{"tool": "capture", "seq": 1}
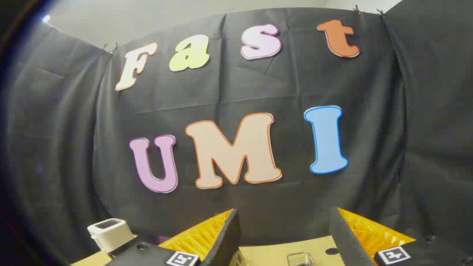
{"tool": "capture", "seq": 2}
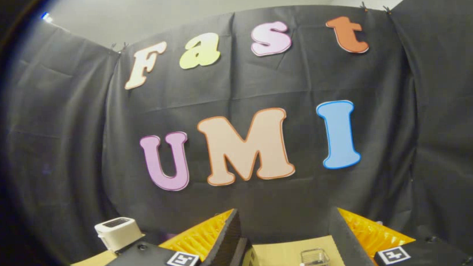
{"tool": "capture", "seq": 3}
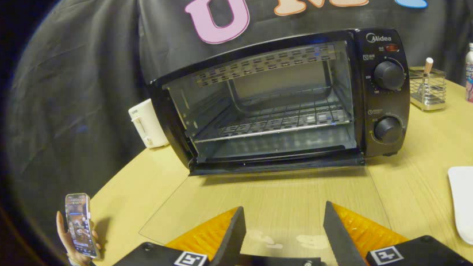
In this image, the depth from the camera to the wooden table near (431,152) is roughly 16.8 centimeters.
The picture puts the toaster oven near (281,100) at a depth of 43.7 centimeters.
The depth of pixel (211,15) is 64.3 centimeters.
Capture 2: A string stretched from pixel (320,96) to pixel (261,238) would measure 74.7 centimeters.
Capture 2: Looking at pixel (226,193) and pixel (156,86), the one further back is pixel (156,86).
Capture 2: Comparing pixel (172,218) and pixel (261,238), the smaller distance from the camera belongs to pixel (261,238).
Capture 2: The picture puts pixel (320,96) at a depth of 70.3 centimeters.
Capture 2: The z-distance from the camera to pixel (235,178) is 74.4 centimeters.
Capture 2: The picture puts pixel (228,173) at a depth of 74.7 centimeters.
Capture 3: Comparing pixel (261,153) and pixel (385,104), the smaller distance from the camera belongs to pixel (385,104).
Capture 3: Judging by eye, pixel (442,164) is 13.8 centimeters from the camera.
